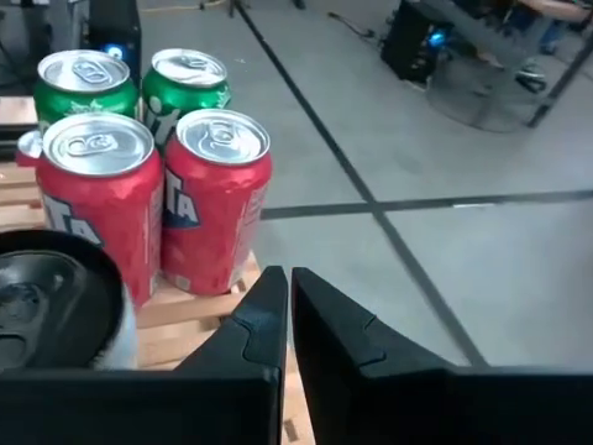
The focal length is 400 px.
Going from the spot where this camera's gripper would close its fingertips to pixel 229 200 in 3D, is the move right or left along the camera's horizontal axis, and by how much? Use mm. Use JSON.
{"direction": "left", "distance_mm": 38}

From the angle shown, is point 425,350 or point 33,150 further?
point 33,150

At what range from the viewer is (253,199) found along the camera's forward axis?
0.763ft

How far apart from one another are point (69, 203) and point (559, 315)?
7.042 ft

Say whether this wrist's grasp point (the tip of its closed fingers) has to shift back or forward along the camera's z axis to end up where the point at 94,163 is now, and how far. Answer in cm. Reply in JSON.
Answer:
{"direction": "forward", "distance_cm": 7.5}

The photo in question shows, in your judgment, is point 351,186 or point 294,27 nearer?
point 351,186

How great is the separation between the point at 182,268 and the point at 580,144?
378.3cm

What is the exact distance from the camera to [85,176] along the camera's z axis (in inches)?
7.05

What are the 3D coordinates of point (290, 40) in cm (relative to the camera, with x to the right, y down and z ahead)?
(-5.5, -161.4, 353.9)

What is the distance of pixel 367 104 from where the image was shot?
9.675ft

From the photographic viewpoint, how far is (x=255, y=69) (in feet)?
9.695

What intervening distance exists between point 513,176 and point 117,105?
2857 mm

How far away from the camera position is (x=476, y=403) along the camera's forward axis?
0.036m

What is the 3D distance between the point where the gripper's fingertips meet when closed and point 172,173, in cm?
13.6

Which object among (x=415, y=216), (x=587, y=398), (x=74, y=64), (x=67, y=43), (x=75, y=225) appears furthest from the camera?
(x=415, y=216)

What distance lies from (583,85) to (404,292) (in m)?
3.914

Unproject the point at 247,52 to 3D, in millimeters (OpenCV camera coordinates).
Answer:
(-392, -1352, 3149)

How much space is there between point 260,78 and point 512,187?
70.93 inches

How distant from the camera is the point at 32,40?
221.7 centimetres

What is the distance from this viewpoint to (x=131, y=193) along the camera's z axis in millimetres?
194

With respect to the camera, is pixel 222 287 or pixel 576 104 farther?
pixel 576 104

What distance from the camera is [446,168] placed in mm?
2557

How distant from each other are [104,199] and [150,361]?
11.7 cm

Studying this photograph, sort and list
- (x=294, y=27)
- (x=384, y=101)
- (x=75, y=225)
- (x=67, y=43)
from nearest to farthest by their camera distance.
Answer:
(x=75, y=225) → (x=67, y=43) → (x=384, y=101) → (x=294, y=27)

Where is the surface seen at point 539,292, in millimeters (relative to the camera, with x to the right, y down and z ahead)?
(1110, 320, 1954)

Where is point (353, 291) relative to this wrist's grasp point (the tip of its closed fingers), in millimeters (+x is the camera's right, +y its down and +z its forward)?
(231, 263, 1574)

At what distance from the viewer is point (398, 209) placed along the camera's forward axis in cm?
214.8
